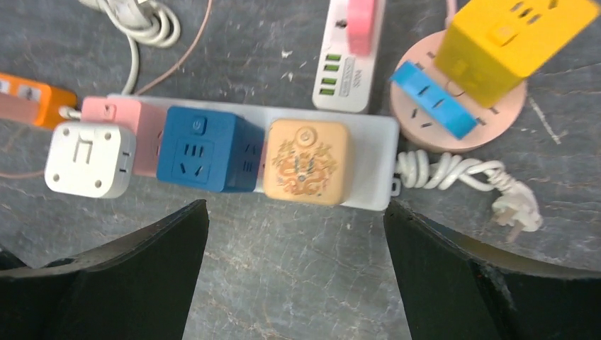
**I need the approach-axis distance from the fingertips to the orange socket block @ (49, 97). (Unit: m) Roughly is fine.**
roughly 0.20 meters

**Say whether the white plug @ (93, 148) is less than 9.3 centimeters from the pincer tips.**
no

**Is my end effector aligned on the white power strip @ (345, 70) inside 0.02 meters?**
no

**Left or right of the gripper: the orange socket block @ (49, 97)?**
left

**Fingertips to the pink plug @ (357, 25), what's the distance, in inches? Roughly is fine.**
roughly 6 inches

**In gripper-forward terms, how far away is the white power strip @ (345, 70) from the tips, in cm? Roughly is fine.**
roughly 15 centimeters

